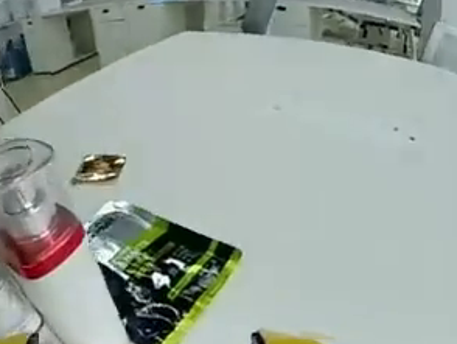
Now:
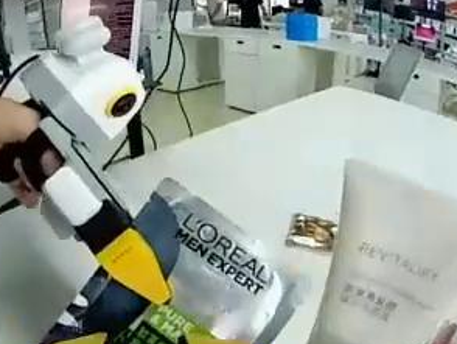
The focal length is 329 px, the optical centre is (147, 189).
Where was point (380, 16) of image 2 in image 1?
out of view
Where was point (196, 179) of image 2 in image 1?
hidden
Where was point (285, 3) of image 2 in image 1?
out of view
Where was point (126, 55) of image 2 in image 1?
out of view
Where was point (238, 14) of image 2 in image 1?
out of view
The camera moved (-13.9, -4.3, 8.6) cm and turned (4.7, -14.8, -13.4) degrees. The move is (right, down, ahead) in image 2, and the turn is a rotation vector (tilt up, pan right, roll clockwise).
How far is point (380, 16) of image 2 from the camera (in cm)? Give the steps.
Match in image 1: out of view, so can't triangulate
Depth ~ 344.3 cm
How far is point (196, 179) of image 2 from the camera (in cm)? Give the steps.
Match in image 1: hidden, so can't triangulate
Depth ~ 46.8 cm
